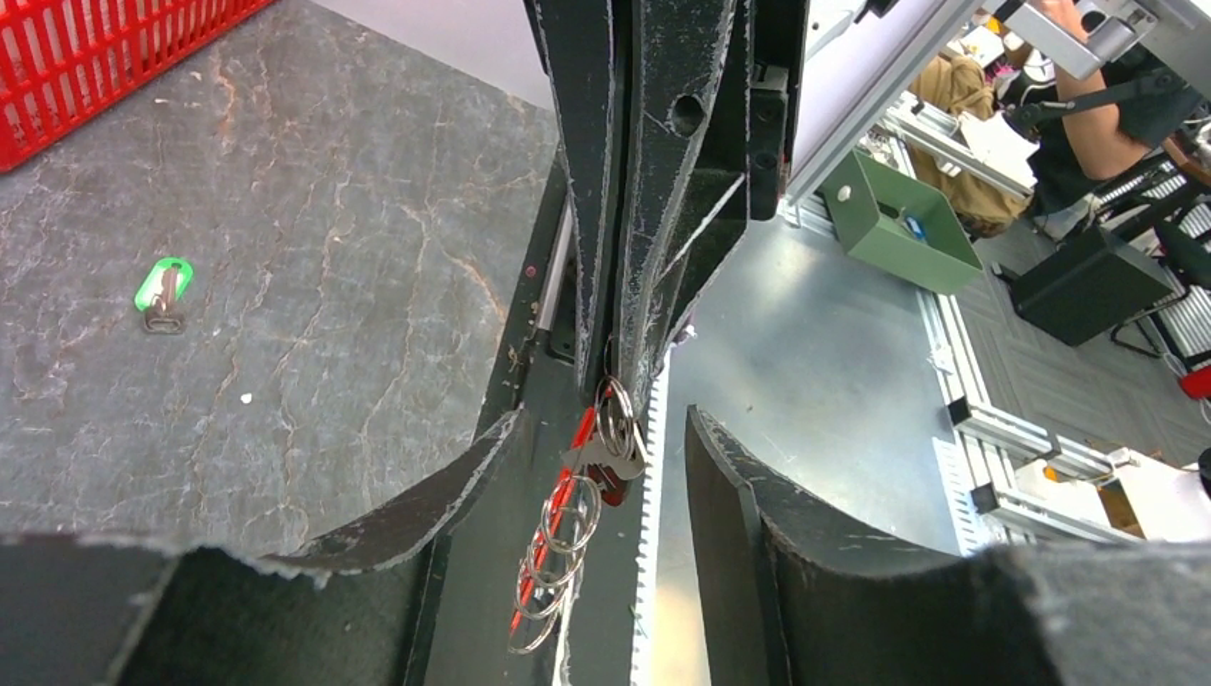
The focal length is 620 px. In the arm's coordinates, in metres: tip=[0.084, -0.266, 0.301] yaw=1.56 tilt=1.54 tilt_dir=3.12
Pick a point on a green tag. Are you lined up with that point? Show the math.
Green tag: pixel (153, 282)
Where the gripper would land, going straight down: (416, 658)
Error right in the image: about -0.219 m
Error up in the image: about 0.215 m
Image right, in the arm's axes = (cos(yaw), sin(yaw)) = (cos(1.56), sin(1.56)) = (0.011, 1.000)
Image up, in the arm's axes = (-sin(yaw), cos(yaw)) = (-1.000, 0.011)
Move = error right * image right + error up * image up = -0.219 * (0.011, 1.000) + 0.215 * (-1.000, 0.011) = (-0.217, -0.217) m
Goal = tip + move = (0.084, -0.266) + (-0.217, -0.217) = (-0.133, -0.483) m
Distance to move = sqrt((-0.217)^2 + (-0.217)^2) = 0.307 m
Lined up (within 0.02 m)? 0.307 >= 0.02, so no
